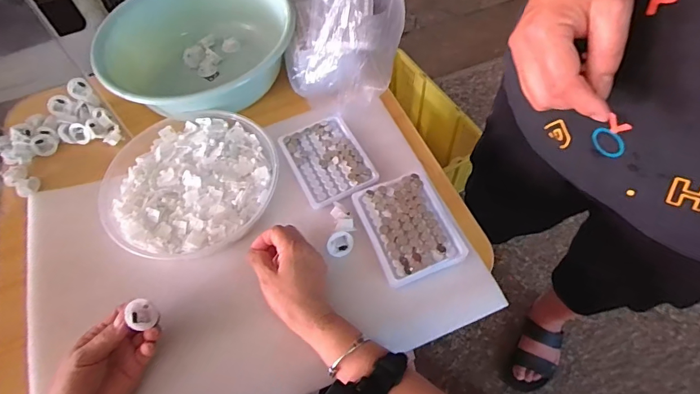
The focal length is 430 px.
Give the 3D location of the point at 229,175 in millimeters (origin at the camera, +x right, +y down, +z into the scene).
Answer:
(-161, -28, 576)

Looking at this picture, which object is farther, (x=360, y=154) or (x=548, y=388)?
(x=548, y=388)

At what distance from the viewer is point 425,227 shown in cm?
51.8

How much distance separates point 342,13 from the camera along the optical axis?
506 millimetres

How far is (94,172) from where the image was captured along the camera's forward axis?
661 millimetres

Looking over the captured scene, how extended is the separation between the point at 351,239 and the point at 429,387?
19.0cm

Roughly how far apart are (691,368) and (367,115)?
3.607 ft

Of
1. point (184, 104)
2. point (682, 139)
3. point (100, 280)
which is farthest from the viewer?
point (184, 104)

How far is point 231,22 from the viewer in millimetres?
741

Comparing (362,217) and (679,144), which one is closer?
(679,144)

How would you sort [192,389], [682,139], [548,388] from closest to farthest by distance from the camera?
[682,139], [192,389], [548,388]

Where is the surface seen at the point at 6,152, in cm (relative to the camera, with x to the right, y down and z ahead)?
(-52.6, -6.8, 66.1)

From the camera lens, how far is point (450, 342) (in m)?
1.18

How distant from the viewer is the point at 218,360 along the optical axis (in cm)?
48.2

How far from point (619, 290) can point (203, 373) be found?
599 mm

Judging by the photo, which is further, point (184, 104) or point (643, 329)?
point (643, 329)

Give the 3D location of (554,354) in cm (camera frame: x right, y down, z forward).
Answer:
(51.4, 39.5, 108.6)

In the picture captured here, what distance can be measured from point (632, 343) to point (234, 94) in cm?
116.8

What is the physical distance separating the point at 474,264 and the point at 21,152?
2.228 feet

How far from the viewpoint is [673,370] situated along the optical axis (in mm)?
1087

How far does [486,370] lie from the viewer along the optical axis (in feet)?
3.70

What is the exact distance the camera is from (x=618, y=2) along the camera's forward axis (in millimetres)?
284

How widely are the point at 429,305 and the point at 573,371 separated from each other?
0.86 m
